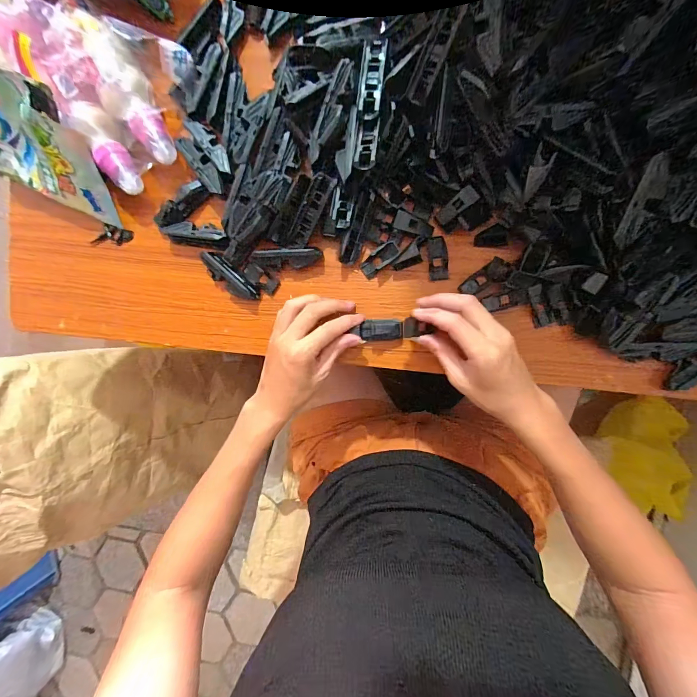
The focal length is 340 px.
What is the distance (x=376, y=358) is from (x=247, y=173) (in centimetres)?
22.6

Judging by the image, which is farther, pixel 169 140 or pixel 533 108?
pixel 169 140

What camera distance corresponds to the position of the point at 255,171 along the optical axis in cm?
34.3

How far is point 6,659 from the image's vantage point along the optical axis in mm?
1034

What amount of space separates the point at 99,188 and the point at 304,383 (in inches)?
11.43

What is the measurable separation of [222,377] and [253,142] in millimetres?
583

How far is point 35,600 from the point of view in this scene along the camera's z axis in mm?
1229

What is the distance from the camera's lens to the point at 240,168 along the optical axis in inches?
13.56

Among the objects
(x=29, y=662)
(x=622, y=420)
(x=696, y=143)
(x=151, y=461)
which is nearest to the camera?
(x=696, y=143)

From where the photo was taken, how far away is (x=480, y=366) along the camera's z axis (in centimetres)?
27.7

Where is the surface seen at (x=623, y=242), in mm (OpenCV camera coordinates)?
(223, -86, 281)

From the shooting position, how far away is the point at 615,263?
0.29 metres

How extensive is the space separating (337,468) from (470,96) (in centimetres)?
43.0

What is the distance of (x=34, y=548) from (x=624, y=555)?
794 mm

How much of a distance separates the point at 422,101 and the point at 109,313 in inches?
15.71

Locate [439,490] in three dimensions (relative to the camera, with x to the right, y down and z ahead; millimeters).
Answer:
(108, 168, 406)

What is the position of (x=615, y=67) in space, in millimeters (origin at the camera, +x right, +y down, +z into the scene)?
(201, -211, 260)

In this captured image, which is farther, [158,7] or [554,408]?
[158,7]

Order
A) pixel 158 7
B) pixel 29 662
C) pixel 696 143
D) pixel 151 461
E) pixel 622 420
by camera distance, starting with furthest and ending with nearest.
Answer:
1. pixel 29 662
2. pixel 622 420
3. pixel 151 461
4. pixel 158 7
5. pixel 696 143

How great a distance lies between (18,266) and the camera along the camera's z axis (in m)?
0.40

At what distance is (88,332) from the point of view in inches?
15.80

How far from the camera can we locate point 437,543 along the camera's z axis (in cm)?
34.0
